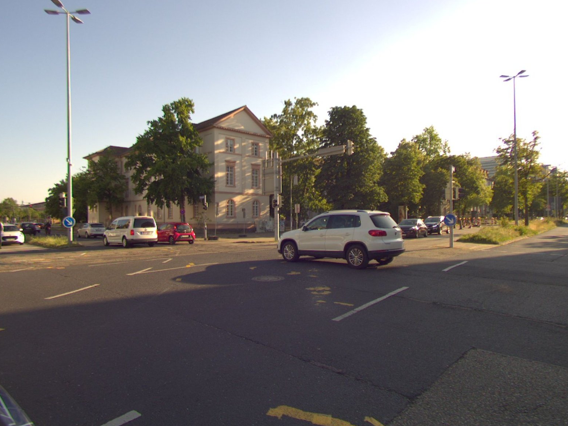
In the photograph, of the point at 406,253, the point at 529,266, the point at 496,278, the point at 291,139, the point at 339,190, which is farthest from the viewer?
the point at 291,139

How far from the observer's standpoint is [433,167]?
77004 mm

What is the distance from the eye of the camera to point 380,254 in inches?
385

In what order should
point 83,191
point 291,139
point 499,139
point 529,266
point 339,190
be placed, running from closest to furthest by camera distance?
point 529,266, point 499,139, point 339,190, point 291,139, point 83,191

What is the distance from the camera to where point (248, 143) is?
157ft

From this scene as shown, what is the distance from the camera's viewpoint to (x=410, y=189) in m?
59.9

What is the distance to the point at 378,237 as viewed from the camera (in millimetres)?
9828

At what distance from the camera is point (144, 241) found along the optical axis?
2055 centimetres

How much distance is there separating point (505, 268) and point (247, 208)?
38736 millimetres

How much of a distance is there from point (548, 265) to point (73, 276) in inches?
533

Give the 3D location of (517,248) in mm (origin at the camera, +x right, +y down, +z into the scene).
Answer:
(10969, 1616, 17119)

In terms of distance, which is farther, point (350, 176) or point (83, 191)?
point (83, 191)

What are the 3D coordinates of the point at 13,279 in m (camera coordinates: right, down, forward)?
(-6.77, 1.61, 9.19)

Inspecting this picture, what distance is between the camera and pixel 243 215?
38.6 metres

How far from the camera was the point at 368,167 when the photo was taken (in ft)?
149

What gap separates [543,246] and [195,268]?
692 inches

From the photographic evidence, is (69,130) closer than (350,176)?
Yes

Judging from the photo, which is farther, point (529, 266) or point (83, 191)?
point (83, 191)

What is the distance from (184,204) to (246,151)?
35.5 ft

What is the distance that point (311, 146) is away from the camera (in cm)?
5801

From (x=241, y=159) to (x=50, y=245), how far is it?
27163 mm

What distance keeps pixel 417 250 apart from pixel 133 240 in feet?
52.0

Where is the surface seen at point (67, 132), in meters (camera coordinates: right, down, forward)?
(-13.12, -4.72, 22.12)
